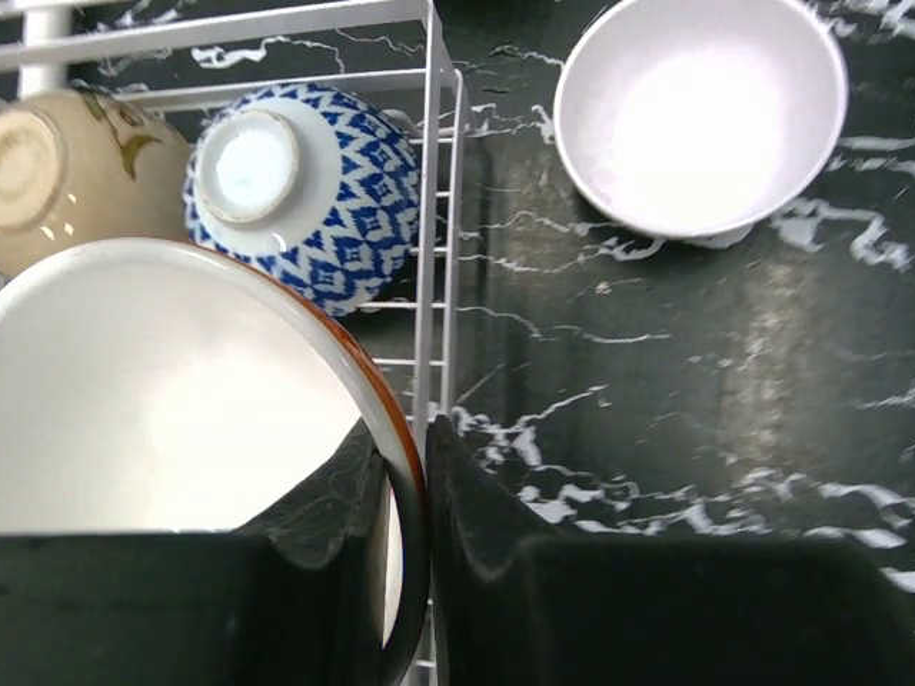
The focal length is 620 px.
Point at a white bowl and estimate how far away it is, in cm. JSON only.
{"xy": [699, 93], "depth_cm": 28.4}
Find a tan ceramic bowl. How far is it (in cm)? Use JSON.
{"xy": [73, 160], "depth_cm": 27.0}
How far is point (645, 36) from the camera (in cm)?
27.3
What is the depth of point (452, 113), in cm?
32.9
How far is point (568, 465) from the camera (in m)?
0.30
